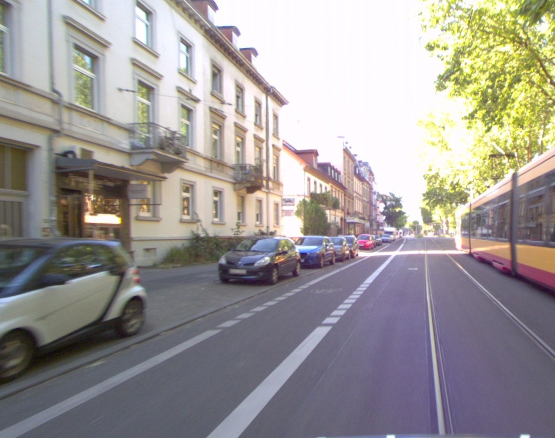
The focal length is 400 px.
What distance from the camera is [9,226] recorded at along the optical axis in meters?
13.2

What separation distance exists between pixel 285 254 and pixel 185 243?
27.1 feet

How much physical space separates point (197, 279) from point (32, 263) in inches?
295

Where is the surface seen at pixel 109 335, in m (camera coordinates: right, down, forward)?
(-2.27, 1.71, 6.65)

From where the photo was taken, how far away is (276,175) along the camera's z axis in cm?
3247

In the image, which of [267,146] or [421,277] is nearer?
[421,277]

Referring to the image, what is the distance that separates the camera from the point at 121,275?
23.2 feet

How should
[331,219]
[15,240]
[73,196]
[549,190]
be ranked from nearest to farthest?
[549,190], [15,240], [73,196], [331,219]

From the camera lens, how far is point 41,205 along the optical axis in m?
13.6

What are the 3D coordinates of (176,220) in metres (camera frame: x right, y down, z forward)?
(-4.10, 0.10, 19.85)

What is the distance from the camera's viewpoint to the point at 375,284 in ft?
40.5

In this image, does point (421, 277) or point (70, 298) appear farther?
point (421, 277)

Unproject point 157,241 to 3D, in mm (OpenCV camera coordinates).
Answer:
(-4535, 988, 18442)

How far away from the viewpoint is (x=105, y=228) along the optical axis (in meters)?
19.8

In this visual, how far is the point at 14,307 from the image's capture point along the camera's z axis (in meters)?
5.49

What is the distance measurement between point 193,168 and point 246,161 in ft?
21.2

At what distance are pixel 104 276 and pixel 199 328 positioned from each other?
2.14 m

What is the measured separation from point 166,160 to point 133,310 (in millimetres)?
11372

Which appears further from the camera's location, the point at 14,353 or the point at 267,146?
the point at 267,146

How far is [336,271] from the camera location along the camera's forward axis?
1795 cm

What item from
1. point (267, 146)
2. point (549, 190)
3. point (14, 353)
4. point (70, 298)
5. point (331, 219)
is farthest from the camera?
point (331, 219)

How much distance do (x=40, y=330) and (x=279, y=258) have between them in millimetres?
8033

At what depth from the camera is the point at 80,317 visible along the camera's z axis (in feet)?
20.4
